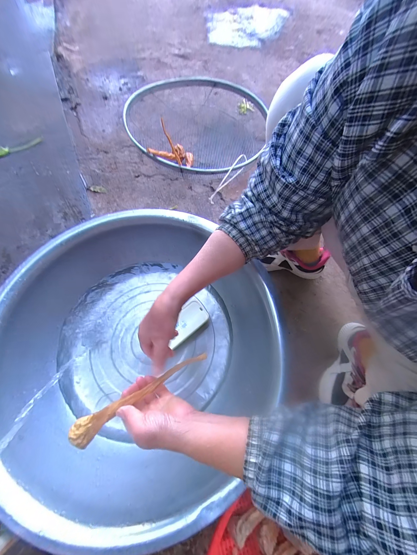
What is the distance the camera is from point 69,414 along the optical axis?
1.371 ft

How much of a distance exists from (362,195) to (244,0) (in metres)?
2.030

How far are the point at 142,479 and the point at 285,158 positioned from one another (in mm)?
530

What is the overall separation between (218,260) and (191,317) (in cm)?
24.5

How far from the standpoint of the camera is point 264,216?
0.277 m

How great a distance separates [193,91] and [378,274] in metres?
1.090

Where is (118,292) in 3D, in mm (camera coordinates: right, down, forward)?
(-241, 39, 538)

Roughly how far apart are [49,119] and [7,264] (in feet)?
2.248

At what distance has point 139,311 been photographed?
1.746 ft

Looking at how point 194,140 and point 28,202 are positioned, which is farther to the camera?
point 194,140

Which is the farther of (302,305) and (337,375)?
(302,305)

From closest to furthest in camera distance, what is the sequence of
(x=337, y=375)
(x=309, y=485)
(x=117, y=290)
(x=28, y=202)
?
(x=309, y=485) < (x=337, y=375) < (x=117, y=290) < (x=28, y=202)

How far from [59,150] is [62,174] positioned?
0.107 m

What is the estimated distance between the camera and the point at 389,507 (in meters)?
0.151

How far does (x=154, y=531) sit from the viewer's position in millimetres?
270

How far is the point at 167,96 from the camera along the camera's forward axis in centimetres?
88.2

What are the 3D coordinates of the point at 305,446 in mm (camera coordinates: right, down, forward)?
(96, 169, 200)

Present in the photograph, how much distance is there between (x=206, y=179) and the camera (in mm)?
700

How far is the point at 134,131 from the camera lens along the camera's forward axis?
0.798m

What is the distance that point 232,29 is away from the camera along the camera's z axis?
1169 mm

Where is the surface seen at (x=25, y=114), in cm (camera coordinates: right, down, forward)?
(-79.4, -70.6, 87.0)

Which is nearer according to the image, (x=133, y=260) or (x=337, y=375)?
(x=337, y=375)

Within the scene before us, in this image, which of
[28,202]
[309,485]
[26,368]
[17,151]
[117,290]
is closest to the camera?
[309,485]
